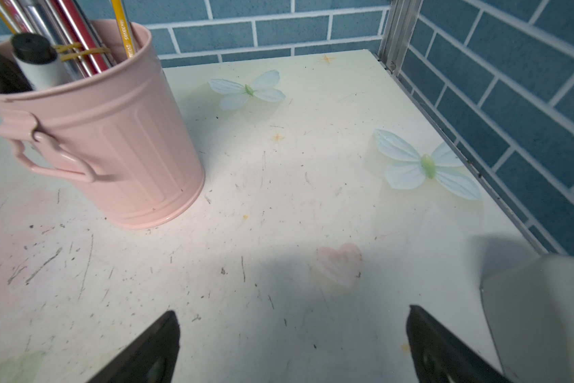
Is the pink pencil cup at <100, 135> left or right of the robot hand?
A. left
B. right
A.
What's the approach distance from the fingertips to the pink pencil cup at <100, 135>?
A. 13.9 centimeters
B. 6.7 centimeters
B.
